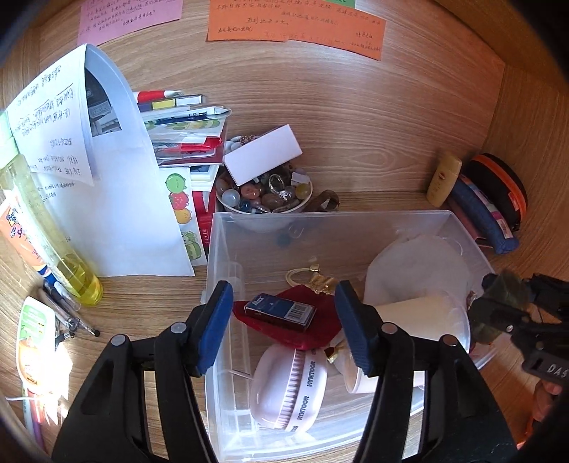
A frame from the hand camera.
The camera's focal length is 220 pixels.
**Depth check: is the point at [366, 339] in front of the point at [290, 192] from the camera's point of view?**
yes

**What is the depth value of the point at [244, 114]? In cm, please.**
23 cm or so.

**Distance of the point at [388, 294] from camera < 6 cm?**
no

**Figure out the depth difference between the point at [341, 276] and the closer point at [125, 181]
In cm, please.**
That's about 9 cm.

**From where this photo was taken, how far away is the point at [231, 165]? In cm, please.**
I'd estimate 20 cm.

